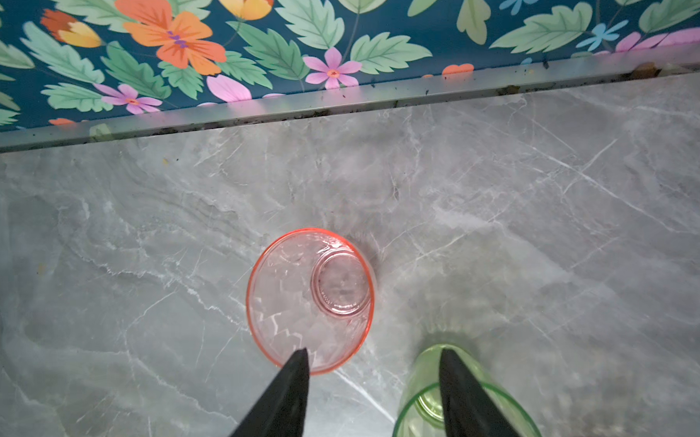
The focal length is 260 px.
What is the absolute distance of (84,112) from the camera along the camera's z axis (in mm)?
355

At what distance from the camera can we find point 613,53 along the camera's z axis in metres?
0.234

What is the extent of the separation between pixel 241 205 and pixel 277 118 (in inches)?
4.17

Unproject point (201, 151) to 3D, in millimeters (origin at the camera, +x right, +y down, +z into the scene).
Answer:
(-165, -72, 307)

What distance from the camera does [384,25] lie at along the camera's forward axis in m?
0.218

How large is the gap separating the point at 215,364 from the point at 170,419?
0.068 metres

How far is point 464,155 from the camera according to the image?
240 millimetres

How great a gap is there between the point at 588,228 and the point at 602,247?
0.018 metres

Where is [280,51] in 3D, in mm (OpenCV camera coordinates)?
(-64, -148, 249)

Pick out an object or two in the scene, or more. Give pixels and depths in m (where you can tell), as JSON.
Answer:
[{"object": "back wall", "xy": [344, 43], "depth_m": 0.237}, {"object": "green glass", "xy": [423, 430]}, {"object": "pink glass", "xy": [309, 299]}]

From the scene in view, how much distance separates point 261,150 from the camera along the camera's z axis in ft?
0.950

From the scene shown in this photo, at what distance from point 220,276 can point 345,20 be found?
0.846 ft

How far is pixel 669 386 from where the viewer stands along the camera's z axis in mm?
185

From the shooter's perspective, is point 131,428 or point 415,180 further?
point 131,428

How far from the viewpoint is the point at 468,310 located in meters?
0.225

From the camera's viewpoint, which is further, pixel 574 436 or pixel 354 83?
pixel 354 83

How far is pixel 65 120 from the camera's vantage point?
0.372m

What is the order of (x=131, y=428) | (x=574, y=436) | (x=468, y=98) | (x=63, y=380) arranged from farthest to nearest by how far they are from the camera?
(x=63, y=380)
(x=131, y=428)
(x=468, y=98)
(x=574, y=436)
